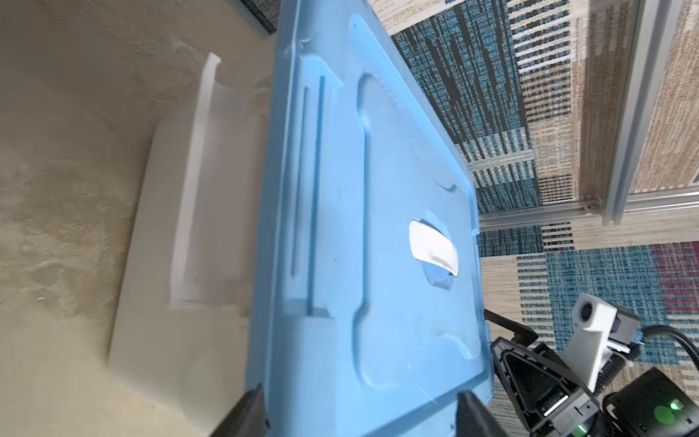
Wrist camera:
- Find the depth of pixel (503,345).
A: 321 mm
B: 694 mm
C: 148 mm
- A
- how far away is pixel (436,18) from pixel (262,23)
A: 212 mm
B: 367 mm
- A
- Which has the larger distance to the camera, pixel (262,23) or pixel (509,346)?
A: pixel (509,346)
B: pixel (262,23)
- B
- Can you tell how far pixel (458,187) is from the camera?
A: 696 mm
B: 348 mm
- B
